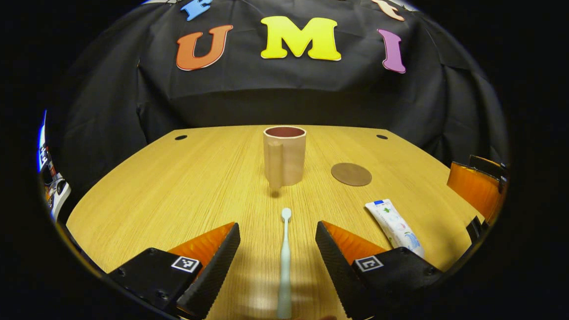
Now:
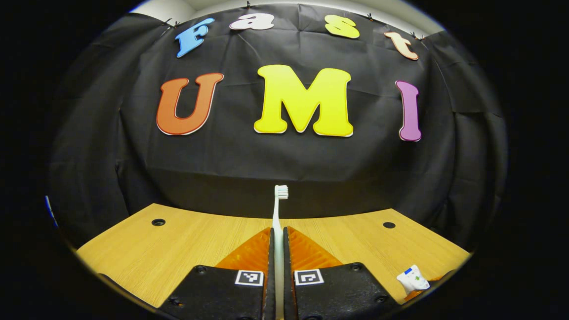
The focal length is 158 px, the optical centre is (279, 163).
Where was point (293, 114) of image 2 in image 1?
[291, 46]
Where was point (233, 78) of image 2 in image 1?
[241, 27]
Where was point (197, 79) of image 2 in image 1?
[210, 31]
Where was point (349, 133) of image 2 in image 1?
[338, 58]
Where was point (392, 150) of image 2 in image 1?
[378, 74]
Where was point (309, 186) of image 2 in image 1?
[308, 94]
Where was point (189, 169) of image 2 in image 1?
[209, 91]
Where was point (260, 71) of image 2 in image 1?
[262, 20]
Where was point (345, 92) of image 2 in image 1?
[333, 32]
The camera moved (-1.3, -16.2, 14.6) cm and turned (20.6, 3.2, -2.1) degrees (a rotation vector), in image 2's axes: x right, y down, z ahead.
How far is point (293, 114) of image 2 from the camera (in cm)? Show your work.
In image 1: (291, 46)
Lens distortion: too large to triangulate
Estimated depth ≈ 48.6 cm
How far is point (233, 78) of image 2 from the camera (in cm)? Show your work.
In image 1: (241, 27)
Lens distortion: too large to triangulate
Estimated depth ≈ 47.5 cm
